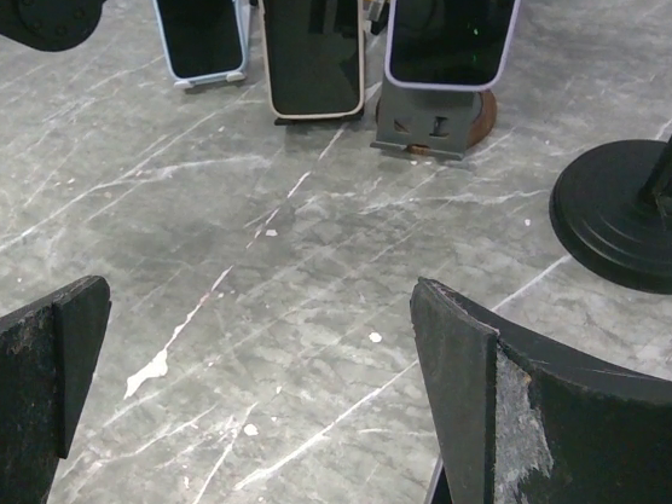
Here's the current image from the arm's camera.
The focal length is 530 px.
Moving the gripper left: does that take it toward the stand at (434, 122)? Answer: No
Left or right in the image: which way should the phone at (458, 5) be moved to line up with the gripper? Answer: Left
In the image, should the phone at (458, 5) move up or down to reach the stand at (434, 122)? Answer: Down
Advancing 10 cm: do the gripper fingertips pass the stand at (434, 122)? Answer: No
